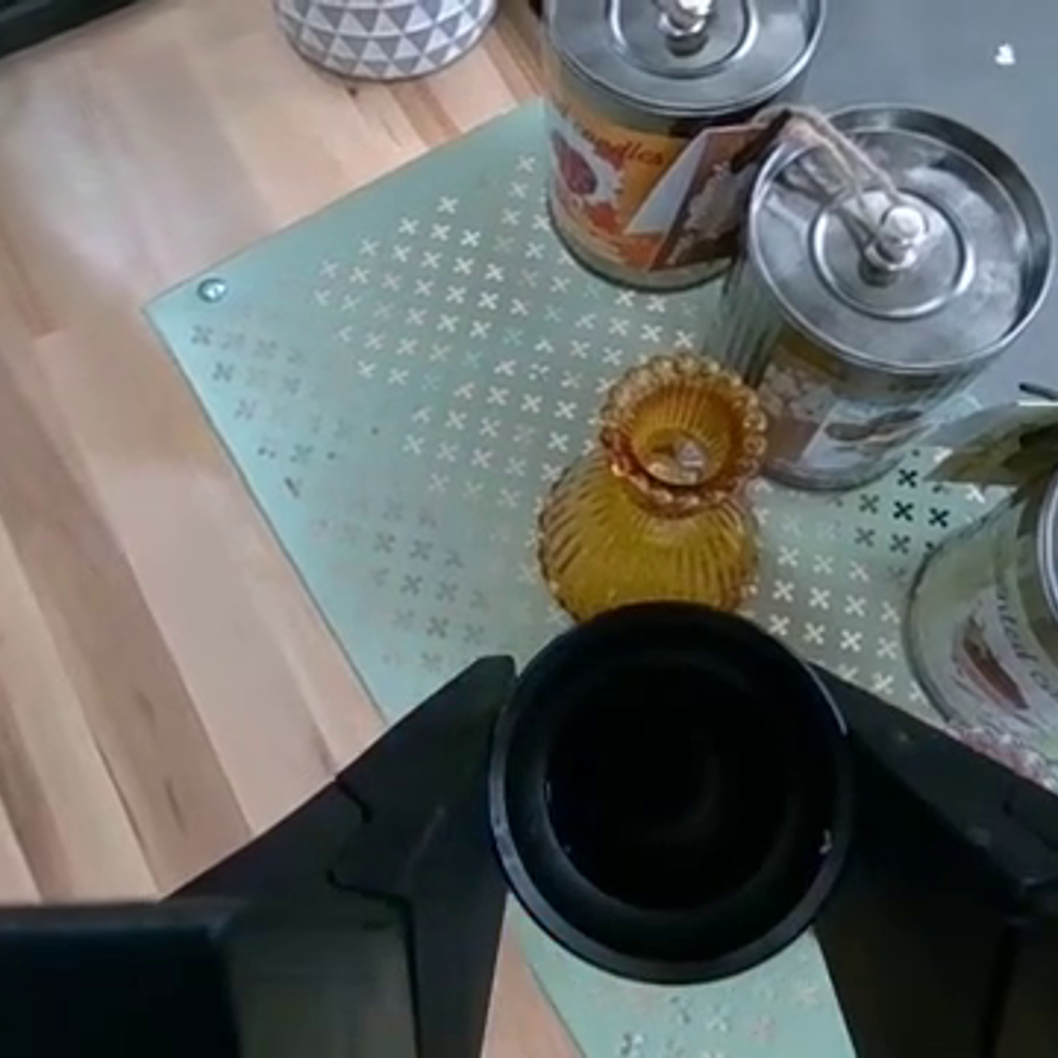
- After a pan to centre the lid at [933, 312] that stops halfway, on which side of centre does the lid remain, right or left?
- Right.
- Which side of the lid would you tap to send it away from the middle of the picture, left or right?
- Left.
